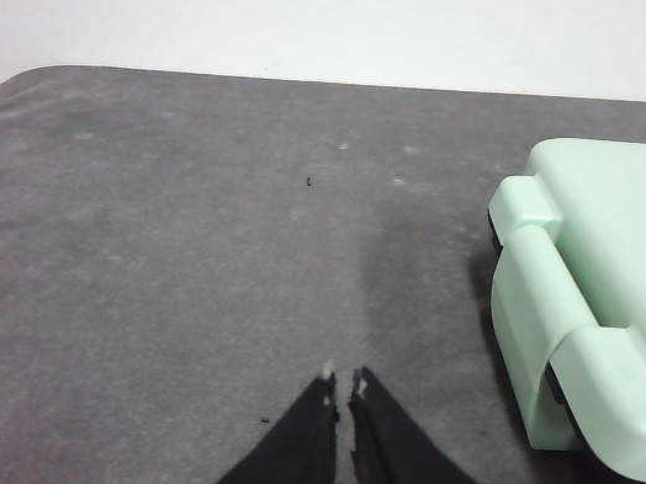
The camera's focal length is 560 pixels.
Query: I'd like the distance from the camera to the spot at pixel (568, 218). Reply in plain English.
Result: The camera is 263 millimeters from the spot at pixel (568, 218).
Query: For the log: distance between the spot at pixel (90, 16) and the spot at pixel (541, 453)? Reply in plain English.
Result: That's roughly 669 millimeters.
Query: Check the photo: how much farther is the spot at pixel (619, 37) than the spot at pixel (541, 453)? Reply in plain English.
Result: Estimated 417 millimeters.
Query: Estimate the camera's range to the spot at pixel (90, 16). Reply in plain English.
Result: Roughly 674 millimeters from the viewpoint.
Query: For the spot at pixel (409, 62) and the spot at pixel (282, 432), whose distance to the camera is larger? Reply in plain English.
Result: It would be the spot at pixel (409, 62).
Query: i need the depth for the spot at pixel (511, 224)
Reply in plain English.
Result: Roughly 280 millimeters.
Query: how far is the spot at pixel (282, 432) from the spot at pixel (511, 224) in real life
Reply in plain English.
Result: About 218 millimeters, straight-line.
